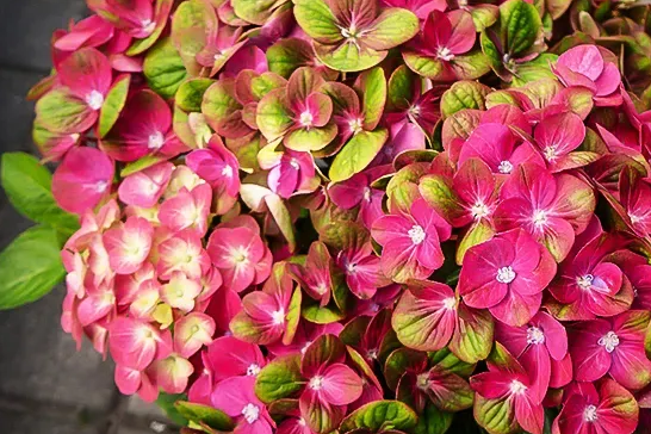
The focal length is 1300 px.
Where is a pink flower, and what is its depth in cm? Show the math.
Pixel: (507, 277)
Edges: (463, 298), (549, 254)
Apparent span = sqrt((549 - 463)^2 + (298 - 254)^2) = 97 px
Actual span ≈ 3.8 cm
Depth = focal length * actual span / apparent span = 1300 * 3.8 / 97 = 50.9 cm
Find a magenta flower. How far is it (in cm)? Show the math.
Pixel: (546, 208)
Edges: (503, 196), (589, 219)
Apparent span = sqrt((589 - 503)^2 + (219 - 196)^2) = 89 px
Actual span ≈ 3.5 cm
Depth = focal length * actual span / apparent span = 1300 * 3.5 / 89 = 51.1 cm
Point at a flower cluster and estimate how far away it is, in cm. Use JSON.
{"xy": [395, 211], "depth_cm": 52.3}
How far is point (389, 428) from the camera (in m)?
0.533
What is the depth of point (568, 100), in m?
0.538
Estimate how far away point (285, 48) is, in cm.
57.5
